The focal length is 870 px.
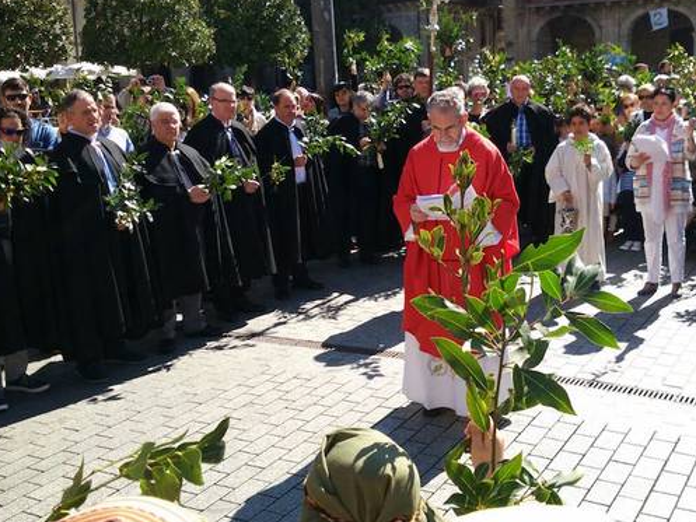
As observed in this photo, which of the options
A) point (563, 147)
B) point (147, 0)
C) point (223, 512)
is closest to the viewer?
point (223, 512)

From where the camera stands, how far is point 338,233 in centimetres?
1000

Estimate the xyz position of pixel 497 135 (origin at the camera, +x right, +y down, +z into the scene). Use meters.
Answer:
(1.74, -1.46, 10.00)

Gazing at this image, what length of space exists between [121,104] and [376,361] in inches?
255

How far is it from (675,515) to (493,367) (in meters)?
1.41

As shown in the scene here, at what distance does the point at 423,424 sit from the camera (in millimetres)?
5484

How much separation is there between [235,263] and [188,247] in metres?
0.72

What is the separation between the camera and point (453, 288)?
5.26m

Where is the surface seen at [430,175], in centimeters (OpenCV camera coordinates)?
(52, -53, 541)

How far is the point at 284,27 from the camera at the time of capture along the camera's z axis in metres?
31.6

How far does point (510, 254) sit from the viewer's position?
5318 mm

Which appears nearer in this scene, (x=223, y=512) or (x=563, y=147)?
(x=223, y=512)

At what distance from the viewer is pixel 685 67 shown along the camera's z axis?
468 inches

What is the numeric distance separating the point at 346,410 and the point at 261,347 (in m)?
1.73

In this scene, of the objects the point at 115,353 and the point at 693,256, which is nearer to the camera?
the point at 115,353

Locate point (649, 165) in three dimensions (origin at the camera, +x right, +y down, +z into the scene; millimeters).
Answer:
(2742, -868, 7769)

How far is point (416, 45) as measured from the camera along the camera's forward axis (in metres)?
9.76

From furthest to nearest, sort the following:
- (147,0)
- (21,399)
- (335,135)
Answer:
(147,0)
(335,135)
(21,399)

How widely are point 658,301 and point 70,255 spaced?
513 cm

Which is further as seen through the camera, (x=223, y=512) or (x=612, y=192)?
(x=612, y=192)

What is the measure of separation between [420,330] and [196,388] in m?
1.88

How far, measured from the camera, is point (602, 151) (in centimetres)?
801

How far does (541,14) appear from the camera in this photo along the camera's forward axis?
136 ft
